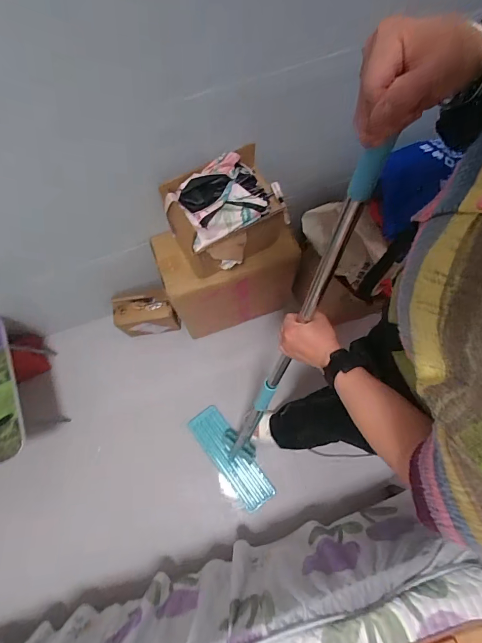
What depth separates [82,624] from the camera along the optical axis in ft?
2.998

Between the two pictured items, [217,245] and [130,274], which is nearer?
[217,245]

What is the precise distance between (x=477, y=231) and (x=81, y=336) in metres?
1.761

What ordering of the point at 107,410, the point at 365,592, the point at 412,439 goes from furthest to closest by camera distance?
the point at 107,410 → the point at 365,592 → the point at 412,439

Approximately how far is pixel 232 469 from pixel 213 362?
0.976 metres

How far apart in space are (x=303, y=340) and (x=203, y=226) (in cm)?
34.1

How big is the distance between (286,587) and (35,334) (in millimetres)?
997

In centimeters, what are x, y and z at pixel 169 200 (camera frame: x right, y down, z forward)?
(-14.2, -23.9, 71.5)

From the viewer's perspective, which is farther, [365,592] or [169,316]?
[169,316]

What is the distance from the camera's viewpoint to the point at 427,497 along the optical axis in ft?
0.989

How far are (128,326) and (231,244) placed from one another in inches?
21.75

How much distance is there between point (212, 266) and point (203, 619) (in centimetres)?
74.2

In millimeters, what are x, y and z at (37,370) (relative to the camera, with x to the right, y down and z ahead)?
(-671, 163, 1194)

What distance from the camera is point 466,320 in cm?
23.4

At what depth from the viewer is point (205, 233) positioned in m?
0.724

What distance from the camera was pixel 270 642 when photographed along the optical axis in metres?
0.648

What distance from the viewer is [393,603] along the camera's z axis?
644 mm

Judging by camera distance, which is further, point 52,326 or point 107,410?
point 107,410

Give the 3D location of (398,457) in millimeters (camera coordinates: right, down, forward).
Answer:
(171, 148, 393)

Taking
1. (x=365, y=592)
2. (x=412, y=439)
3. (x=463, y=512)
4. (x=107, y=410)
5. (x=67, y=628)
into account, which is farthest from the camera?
(x=107, y=410)

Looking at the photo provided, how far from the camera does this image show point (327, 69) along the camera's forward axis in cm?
64.1

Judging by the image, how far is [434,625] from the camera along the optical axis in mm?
624

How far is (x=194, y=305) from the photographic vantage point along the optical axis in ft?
3.211
